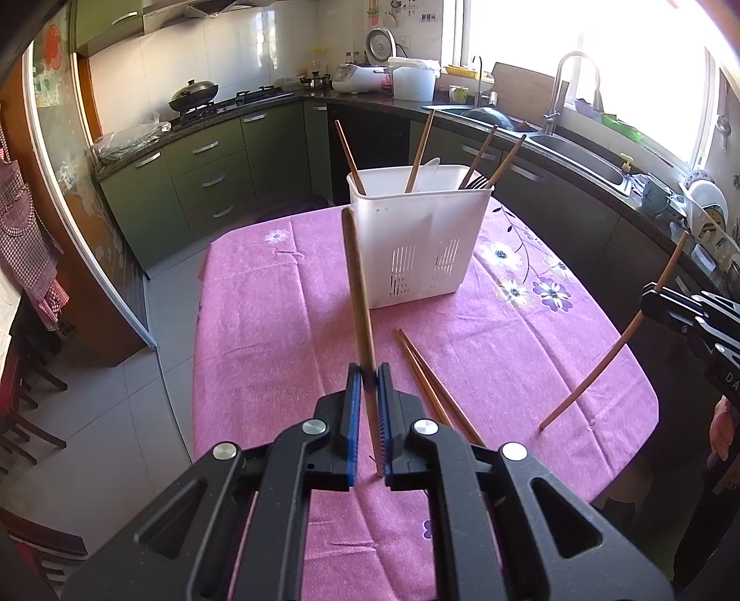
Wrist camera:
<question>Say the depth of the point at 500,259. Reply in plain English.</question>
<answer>Relative to the camera, the point at 500,259 sits at a depth of 422 mm.</answer>
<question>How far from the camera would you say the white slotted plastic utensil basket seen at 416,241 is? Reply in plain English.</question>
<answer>In this image, the depth of the white slotted plastic utensil basket seen at 416,241 is roughly 282 mm.</answer>
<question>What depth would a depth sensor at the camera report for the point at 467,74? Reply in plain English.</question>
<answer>The camera sees the point at 467,74 at a depth of 1040 mm.</answer>
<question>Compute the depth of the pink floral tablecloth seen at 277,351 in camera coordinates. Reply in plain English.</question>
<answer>The pink floral tablecloth seen at 277,351 sits 316 mm from the camera.</answer>
